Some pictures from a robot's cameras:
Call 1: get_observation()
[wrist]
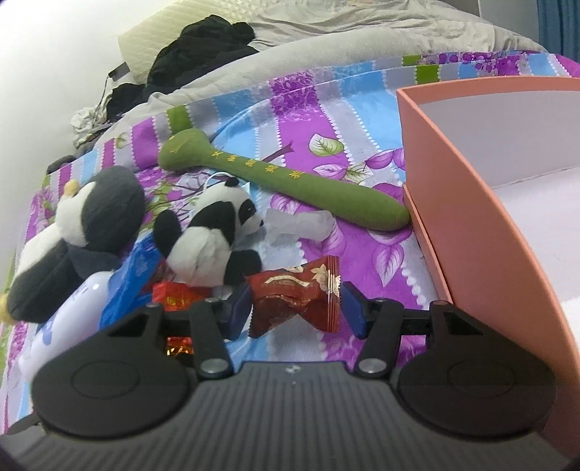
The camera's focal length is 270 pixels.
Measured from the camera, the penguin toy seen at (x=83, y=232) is 27.2 centimetres away.
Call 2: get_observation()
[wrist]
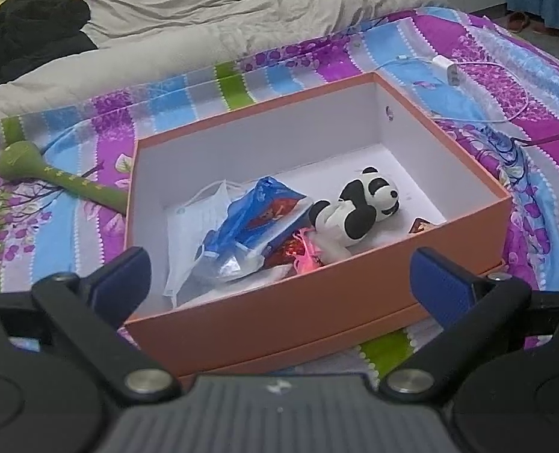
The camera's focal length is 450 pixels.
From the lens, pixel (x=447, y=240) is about 35.3 centimetres away.
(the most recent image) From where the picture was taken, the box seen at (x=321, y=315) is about 37.0 centimetres away.
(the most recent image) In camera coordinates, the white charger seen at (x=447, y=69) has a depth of 70.9 centimetres.
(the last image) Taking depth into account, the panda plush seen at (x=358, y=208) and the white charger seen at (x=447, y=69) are 40.4 centimetres apart.
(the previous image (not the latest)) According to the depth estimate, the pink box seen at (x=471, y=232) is 9.9 centimetres from the camera.
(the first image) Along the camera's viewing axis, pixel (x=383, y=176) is 26.9 centimetres out.
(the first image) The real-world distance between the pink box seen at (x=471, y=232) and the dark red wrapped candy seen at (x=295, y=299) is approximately 9.3 centimetres.
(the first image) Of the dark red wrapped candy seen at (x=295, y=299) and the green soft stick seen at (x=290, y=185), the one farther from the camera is the green soft stick.
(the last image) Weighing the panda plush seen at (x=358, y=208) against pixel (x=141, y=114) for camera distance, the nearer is the panda plush seen at (x=358, y=208).
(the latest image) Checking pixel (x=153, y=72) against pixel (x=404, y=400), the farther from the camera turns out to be pixel (x=153, y=72).
